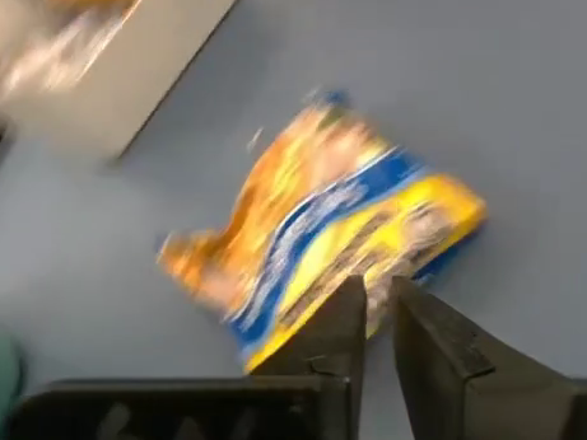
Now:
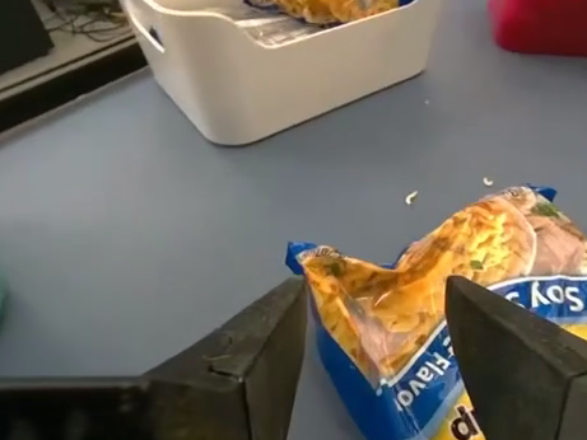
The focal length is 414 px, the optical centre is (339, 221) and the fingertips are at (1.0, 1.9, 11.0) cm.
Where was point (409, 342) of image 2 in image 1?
[248, 277]
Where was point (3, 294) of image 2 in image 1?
[12, 342]
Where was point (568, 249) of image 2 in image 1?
[350, 148]
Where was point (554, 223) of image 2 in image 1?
[340, 125]
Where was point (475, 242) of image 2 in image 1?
[275, 182]
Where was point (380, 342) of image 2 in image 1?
[227, 288]
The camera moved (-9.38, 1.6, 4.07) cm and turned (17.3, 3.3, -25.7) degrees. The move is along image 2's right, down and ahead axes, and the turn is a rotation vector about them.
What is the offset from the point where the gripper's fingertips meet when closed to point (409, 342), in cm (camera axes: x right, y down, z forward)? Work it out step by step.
Match in image 1: (248, 277)
Lens distortion: small
With the camera's turn undone = (248, 277) rotated by (-17.3, -3.3, 25.7) degrees = (169, 354)
Parallax in x = 169 - 409 = -240 px
Pixels from centre = 169 - 339 = -170 px
Depth = (focal length * move right - pixels from centre * move ahead) / parallax = (414 * (-9.38) - (-170) * 4.07) / (-240) = (-3883.32 - (-691.9)) / (-240) = -3191.42 / (-240) = 13.3 cm
Right of the camera = (x - centre x) * depth / focal length = (409 - 339) * 13.3 / 414 = 2.2 cm
Down from the camera = (y - centre y) * depth / focal length = (342 - 221) * 13.3 / 414 = 3.9 cm
Offset = (right, down, depth) - fingertips = (2.2, 3.9, 13.3) - (1.0, 1.9, 11.0) = (1.2, 2.0, 2.3) cm
Between the fingers? no
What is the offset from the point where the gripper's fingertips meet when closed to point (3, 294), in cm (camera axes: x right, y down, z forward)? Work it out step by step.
Match in image 1: (12, 342)
Lens distortion: small
With the camera's turn undone = (12, 342) rotated by (-17.3, -3.3, 25.7) degrees = (-112, 307)
Parallax in x = -112 - 3 = -115 px
Pixels from centre = -112 - 339 = -451 px
Depth = (focal length * move right - pixels from centre * move ahead) / parallax = (414 * (-9.38) - (-451) * 4.07) / (-115) = (-3883.32 - (-1835.57)) / (-115) = -2047.75 / (-115) = 17.8 cm
Right of the camera ≈ -14.7 cm
Down from the camera ≈ 3.2 cm
Offset = (right, down, depth) - fingertips = (-14.7, 3.2, 17.8) - (1.0, 1.9, 11.0) = (-15.7, 1.3, 6.8) cm
Between the fingers? no
